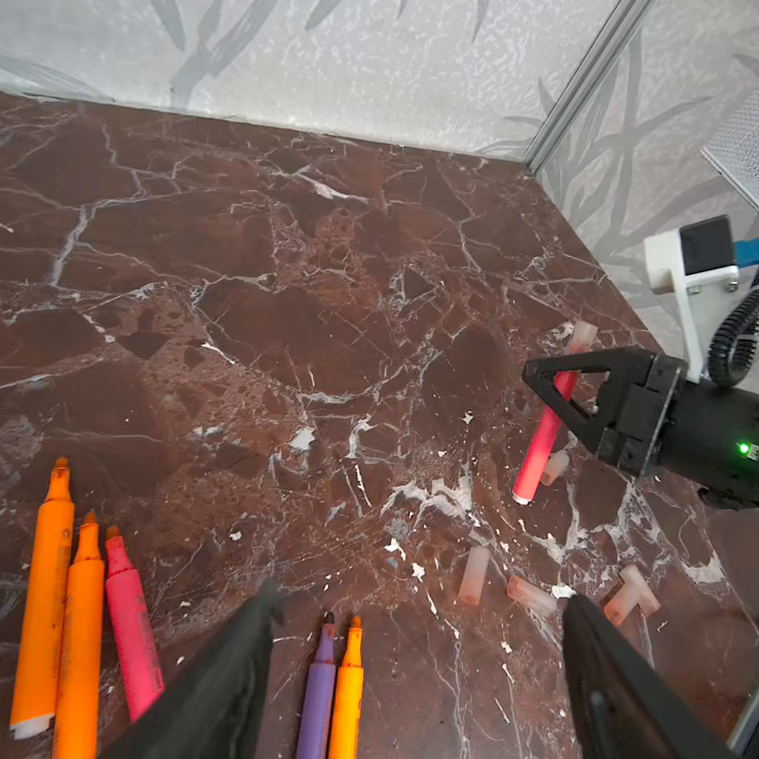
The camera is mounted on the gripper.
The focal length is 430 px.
Looking at the front of a transparency of this image, is the orange pen at 34,704 on the left or right of the purple pen at 320,681?
left

Which word, left or right, makes 'the purple pen at 320,681 is not to the ___ of the gripper' true from the camera's view?
right

If the gripper moved right, as seen from its wrist camera, would that carry it toward the pink pen at 126,596?
no

If a marble started at the pink pen at 126,596 and rolled straight toward the right edge of the photo, would it cross the photo's centre line?
yes

